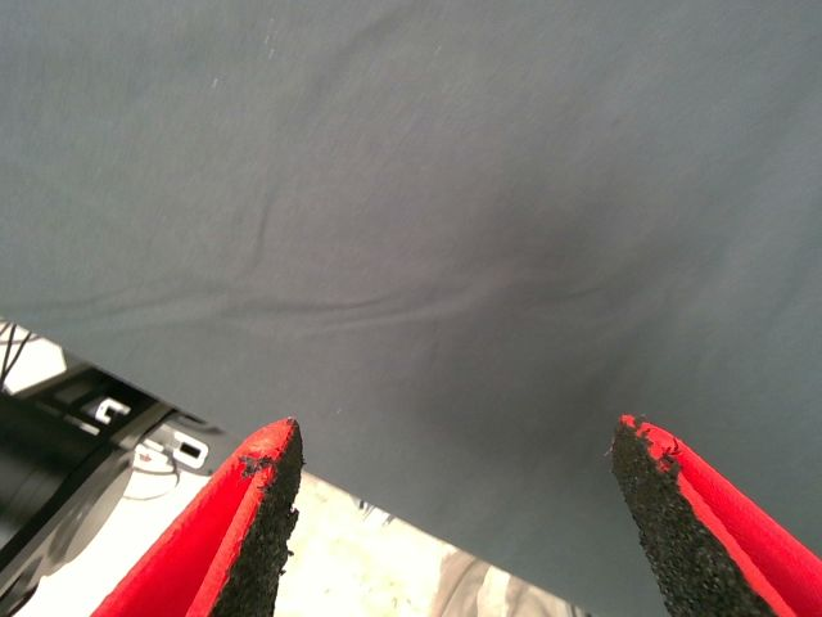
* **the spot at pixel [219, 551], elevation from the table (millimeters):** 132
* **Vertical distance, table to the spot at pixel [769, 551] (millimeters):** 129
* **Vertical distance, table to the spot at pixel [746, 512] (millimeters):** 123
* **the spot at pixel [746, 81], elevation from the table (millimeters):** 0
